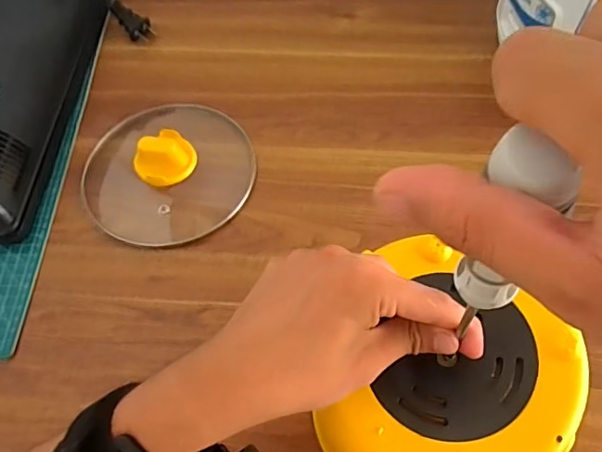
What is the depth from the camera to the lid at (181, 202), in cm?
47.9
